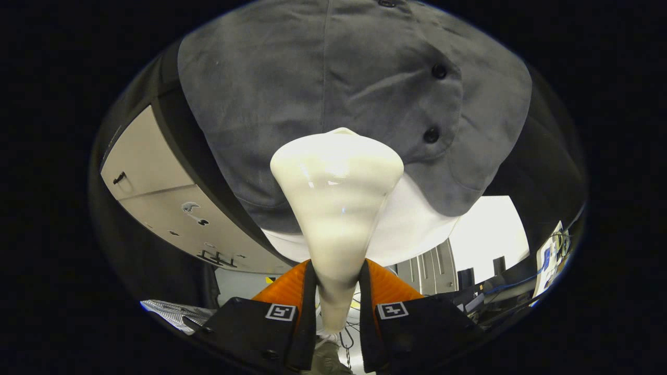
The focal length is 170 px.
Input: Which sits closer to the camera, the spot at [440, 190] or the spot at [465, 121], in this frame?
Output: The spot at [465, 121].
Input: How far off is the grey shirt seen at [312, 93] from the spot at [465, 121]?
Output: 15.7 cm.
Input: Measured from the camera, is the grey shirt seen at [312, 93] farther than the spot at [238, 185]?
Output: No.
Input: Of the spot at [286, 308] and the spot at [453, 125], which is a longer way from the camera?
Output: The spot at [453, 125].
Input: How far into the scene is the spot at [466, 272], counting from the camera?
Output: 38.1 cm.
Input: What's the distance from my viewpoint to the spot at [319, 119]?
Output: 13.1 cm.
